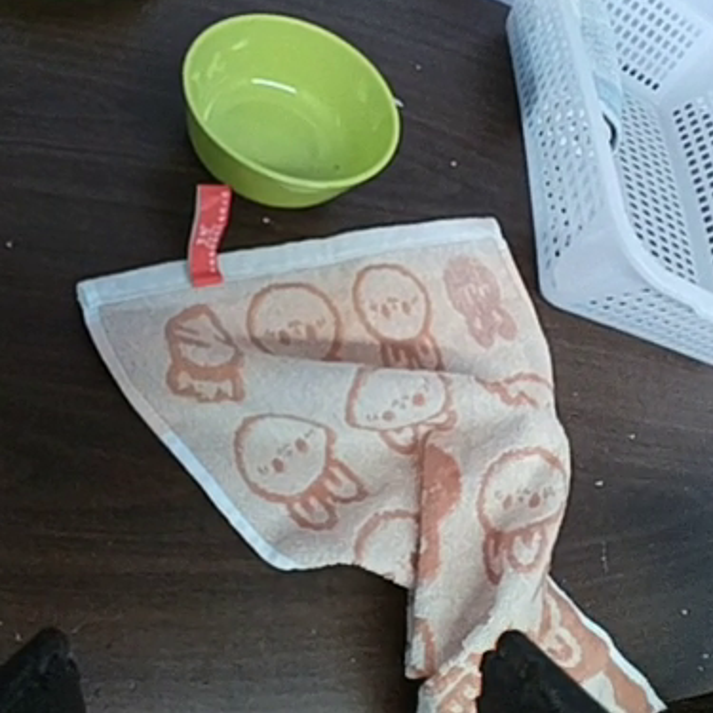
Operator: Am I to the right of the towel at 354,394, meaning I should slide left? Return a boolean.
Robot: false
Operator: How far from the camera would you say the towel at 354,394 is? No need to be exact.
Robot: 27 cm
